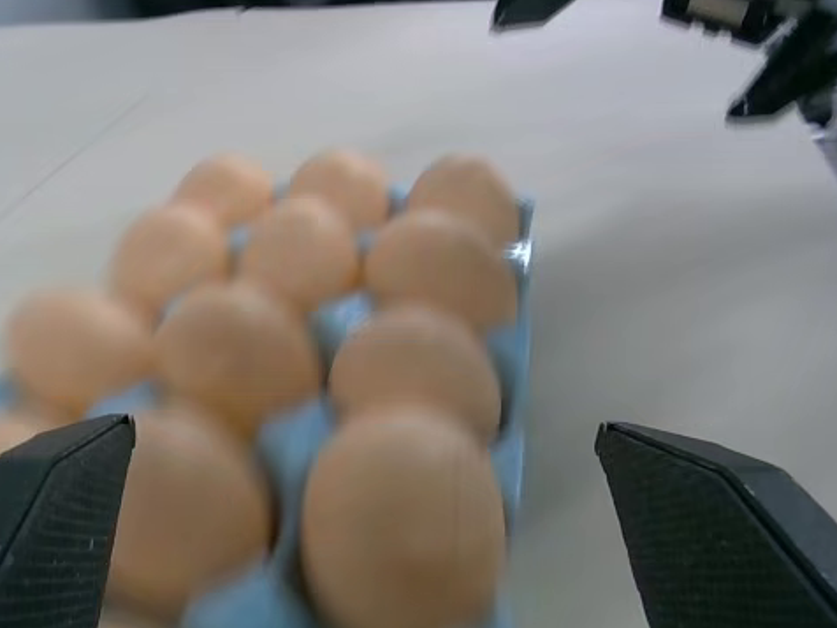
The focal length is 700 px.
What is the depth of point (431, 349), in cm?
16.5
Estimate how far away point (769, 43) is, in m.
0.245
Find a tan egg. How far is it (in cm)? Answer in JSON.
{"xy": [401, 500], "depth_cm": 12.6}
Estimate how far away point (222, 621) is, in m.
0.127
